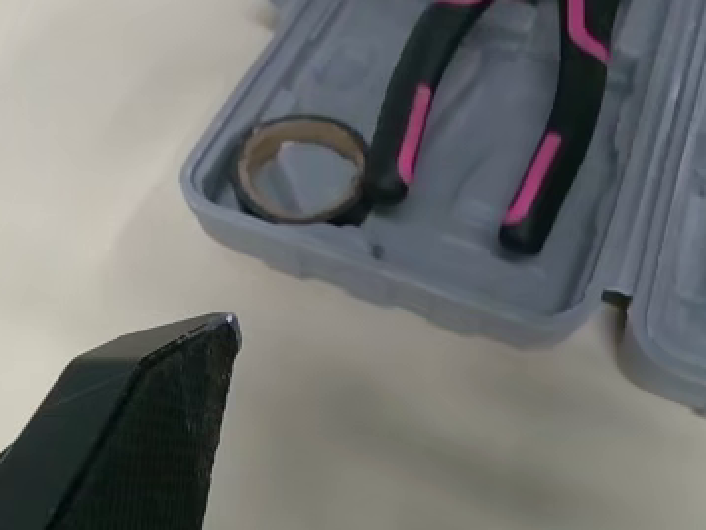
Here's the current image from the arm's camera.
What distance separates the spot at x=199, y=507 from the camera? Around 8.9 cm
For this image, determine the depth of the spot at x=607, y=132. Around 24.3 cm
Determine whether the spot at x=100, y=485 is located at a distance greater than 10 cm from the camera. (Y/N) N
